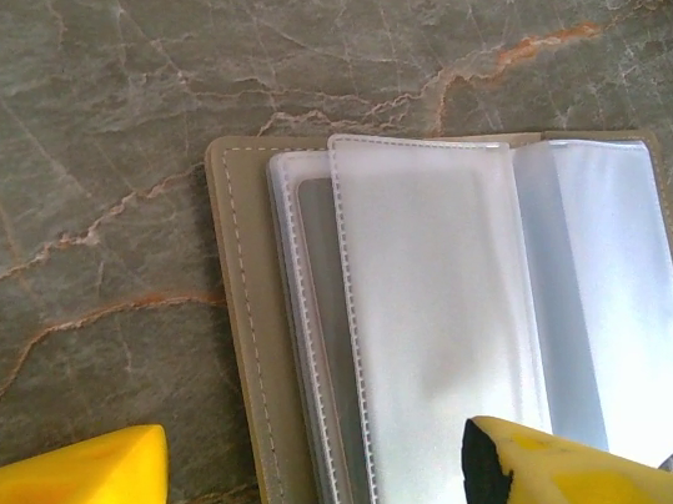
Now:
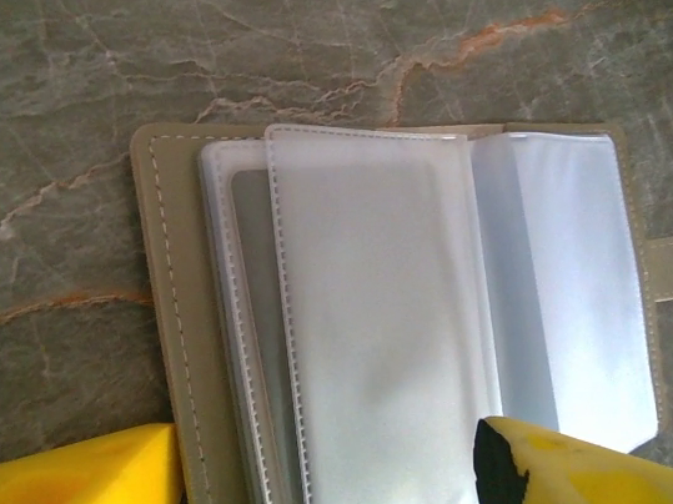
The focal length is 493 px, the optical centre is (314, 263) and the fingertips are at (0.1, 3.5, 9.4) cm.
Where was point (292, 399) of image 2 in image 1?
[357, 394]
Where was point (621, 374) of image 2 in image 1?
[662, 375]
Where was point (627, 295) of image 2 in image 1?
[665, 297]
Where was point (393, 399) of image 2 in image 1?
[448, 395]
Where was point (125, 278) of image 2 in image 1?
[197, 281]
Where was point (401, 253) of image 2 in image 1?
[452, 256]
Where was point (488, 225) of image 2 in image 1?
[532, 229]
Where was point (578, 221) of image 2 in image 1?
[617, 225]
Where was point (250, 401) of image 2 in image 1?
[317, 395]
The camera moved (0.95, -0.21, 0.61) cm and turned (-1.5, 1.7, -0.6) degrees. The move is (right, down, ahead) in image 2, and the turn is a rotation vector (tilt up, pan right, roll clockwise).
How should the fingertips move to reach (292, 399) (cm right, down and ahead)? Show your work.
In image 1: (357, 394)
Lens distortion: small
Without the rotation = (357, 394) rotated by (1.5, -1.7, 0.6) degrees = (341, 380)
Parallax in x = 341 - 292 = 49 px
Pixels from centre = 341 - 314 = 27 px
Depth = (focal length × move right - pixels from centre × move ahead) / parallax = (493 × 0.95 - 27 × 0.61) / 49 = (468.35 - 16.47) / 49 = 451.88 / 49 = 9.2 cm
Right of the camera = (x - centre x) × depth / focal length = (292 - 314) × 9.2 / 493 = -0.4 cm
Down from the camera = (y - centre y) × depth / focal length = (399 - 263) × 9.2 / 493 = 2.5 cm
From the fingertips = (right, down, depth) - fingertips = (-0.4, 2.5, 9.2) - (0.1, 3.5, 9.4) = (-0.5, -1.0, -0.2) cm
Between the fingers? yes
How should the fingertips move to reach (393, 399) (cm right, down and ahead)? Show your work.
In image 1: (448, 395)
Lens distortion: small
Without the rotation = (448, 395) rotated by (1.5, -1.7, 0.6) degrees = (430, 382)
Parallax in x = 430 - 393 = 37 px
Pixels from centre = 430 - 314 = 116 px
Depth = (focal length × move right - pixels from centre × move ahead) / parallax = (493 × 0.95 - 116 × 0.61) / 37 = (468.35 - 70.76) / 37 = 397.59 / 37 = 10.7 cm
Right of the camera = (x - centre x) × depth / focal length = (393 - 314) × 10.7 / 493 = 1.7 cm
Down from the camera = (y - centre y) × depth / focal length = (399 - 263) × 10.7 / 493 = 3.0 cm
From the fingertips = (right, down, depth) - fingertips = (1.7, 3.0, 10.7) - (0.1, 3.5, 9.4) = (1.6, -0.5, 1.3) cm
Between the fingers? maybe
